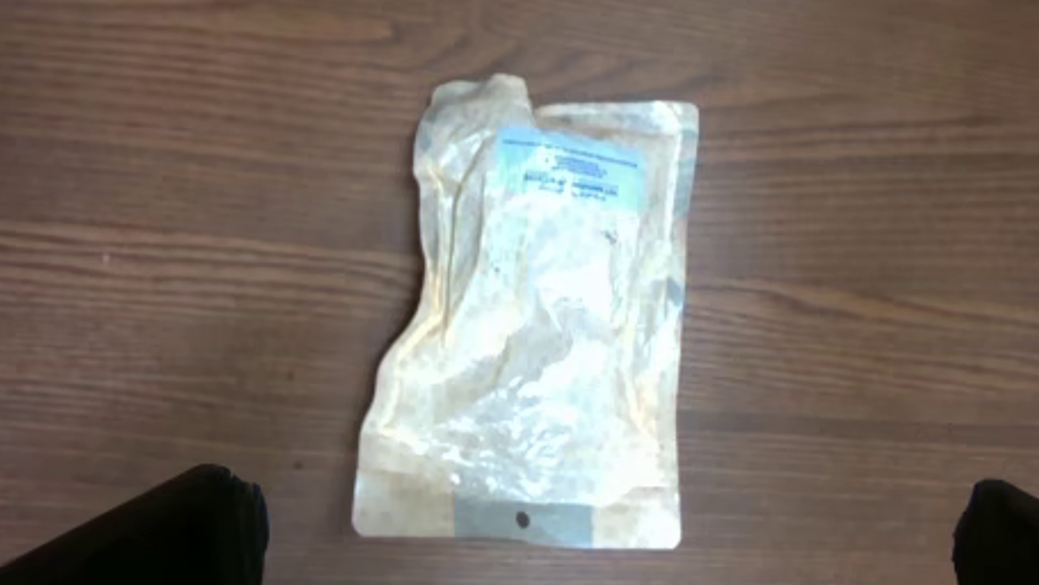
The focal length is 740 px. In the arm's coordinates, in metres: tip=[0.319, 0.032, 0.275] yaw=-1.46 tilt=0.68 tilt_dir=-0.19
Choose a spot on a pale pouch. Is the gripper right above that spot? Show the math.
Pale pouch: at (517, 449)
Where the gripper would land: (470, 421)
Error right in the picture ≈ 0.022 m
Error up in the picture ≈ -0.012 m
Picture right, in the arm's axes = (cos(yaw), sin(yaw)) = (cos(-1.46), sin(-1.46)) = (0.111, -0.994)
Picture up, in the arm's axes = (-sin(yaw), cos(yaw)) = (0.994, 0.111)
Move = error right × picture right + error up × picture up = 0.022 × (0.111, -0.994) + (-0.012) × (0.994, 0.111) = (-0.009, -0.023) m
Goal = tip + move = (0.319, 0.032) + (-0.009, -0.023) = (0.310, 0.009) m
Distance to move = √((-0.009)² + (-0.023)²) = 0.025 m
Lined up (within 0.02 m)? 0.025 ≥ 0.02, so no
